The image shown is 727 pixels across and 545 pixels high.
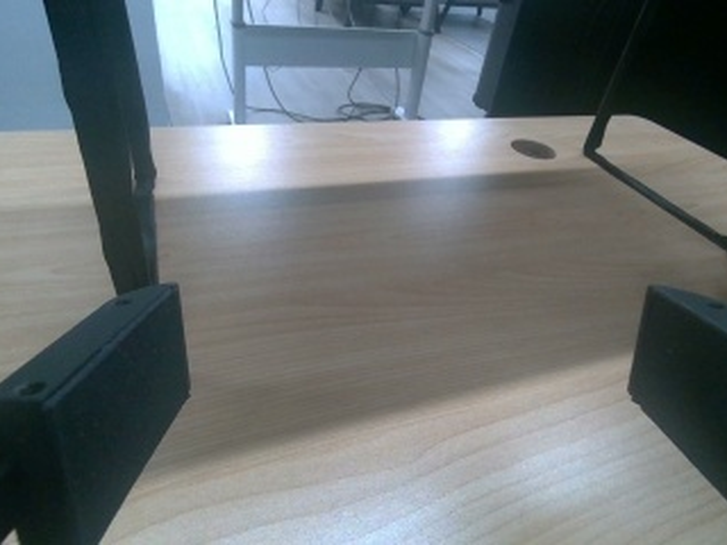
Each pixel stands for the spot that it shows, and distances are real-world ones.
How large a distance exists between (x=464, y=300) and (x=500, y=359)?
0.158 ft

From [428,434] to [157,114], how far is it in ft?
5.632

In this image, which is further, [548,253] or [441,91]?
[441,91]

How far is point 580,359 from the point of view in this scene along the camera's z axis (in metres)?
0.272

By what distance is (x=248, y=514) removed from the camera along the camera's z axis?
0.611 feet

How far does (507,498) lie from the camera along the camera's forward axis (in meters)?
0.203

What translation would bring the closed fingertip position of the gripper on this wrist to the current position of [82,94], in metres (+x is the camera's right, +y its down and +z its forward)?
(-0.094, -0.061, 0.033)

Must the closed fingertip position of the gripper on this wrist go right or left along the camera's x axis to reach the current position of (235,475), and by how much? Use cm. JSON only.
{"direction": "left", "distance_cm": 6.2}

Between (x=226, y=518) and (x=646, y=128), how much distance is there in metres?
0.650

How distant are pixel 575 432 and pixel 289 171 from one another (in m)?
0.289

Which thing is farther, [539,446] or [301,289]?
[301,289]

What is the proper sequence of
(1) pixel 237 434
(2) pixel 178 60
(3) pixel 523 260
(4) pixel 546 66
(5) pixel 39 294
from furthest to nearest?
(2) pixel 178 60, (4) pixel 546 66, (3) pixel 523 260, (5) pixel 39 294, (1) pixel 237 434

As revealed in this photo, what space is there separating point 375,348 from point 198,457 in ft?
0.335

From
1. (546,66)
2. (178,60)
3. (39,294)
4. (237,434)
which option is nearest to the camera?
(237,434)

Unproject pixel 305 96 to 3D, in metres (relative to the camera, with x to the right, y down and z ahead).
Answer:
(-0.285, -0.867, 2.431)

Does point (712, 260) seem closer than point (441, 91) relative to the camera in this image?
Yes

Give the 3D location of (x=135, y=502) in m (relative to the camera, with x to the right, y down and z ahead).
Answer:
(-0.086, 0.087, 0.185)

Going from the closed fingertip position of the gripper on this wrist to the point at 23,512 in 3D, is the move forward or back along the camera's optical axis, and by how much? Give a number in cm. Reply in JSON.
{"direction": "back", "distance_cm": 5.7}

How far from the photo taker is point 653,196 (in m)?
0.444

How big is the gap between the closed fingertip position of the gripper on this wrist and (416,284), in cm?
19.8

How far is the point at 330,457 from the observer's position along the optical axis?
0.685ft

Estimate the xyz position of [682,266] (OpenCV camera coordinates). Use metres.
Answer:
(0.236, -0.004, 0.361)

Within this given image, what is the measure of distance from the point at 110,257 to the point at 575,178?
1.362 ft

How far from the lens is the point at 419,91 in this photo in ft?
6.906

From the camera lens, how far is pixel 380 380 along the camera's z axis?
24.5 cm

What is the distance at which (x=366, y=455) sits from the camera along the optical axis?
8.34 inches

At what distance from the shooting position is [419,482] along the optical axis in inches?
8.05
